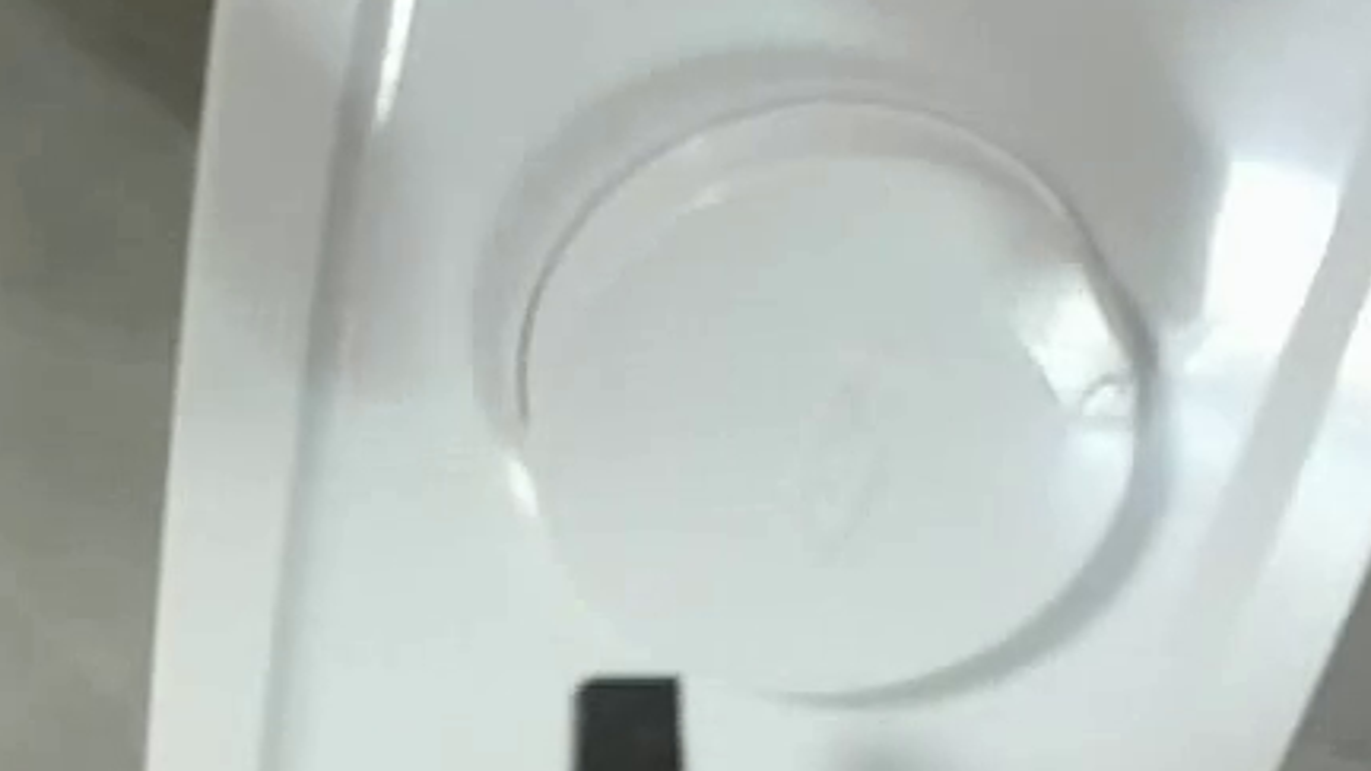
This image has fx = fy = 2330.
Prompt: What's the depth of the round button @ (839,401) in this frame? (Unit: m) Use a full sentence.
Response: The round button @ (839,401) has a depth from the camera of 0.193 m.

Prompt: need width of the round button @ (839,401)
(Unit: m) Use a full sentence.
Response: Side to side, the width of the round button @ (839,401) is about 0.050 m.

